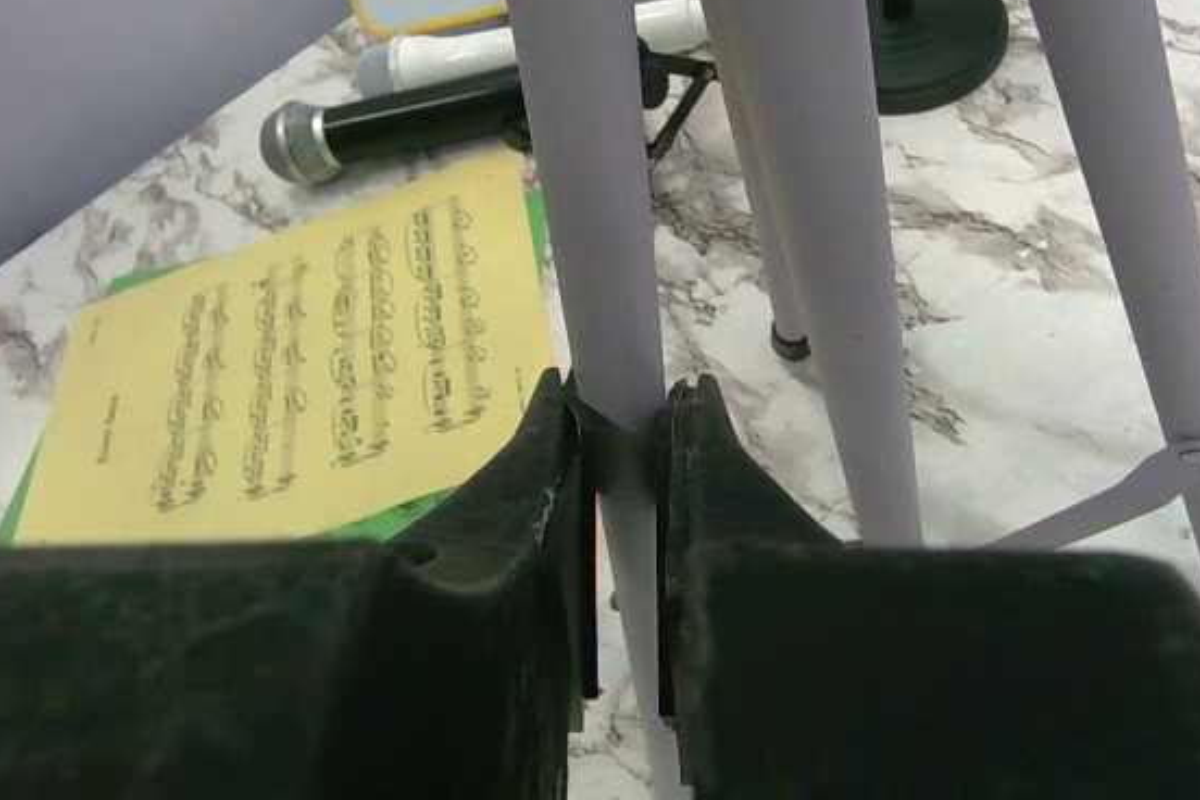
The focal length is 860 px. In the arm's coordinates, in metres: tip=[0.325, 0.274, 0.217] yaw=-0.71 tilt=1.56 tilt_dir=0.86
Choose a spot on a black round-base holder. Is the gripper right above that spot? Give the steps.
Black round-base holder: at (935, 55)
Spot straight below the gripper: (804, 689)
Error right in the picture: about 0.102 m
Error up in the picture: about 0.291 m
Picture right, in the arm's axes = (cos(yaw), sin(yaw)) = (cos(-0.71), sin(-0.71)) = (0.758, -0.652)
Picture up, in the arm's axes = (-sin(yaw), cos(yaw)) = (0.652, 0.758)
Move = error right * picture right + error up * picture up = 0.102 * (0.758, -0.652) + 0.291 * (0.652, 0.758) = (0.267, 0.154) m
New position = tip + move = (0.325, 0.274) + (0.267, 0.154) = (0.592, 0.428) m
Distance to move = sqrt(0.267^2 + 0.154^2) = 0.308 m
Lined up (within 0.02 m)? 0.308 >= 0.02, so no
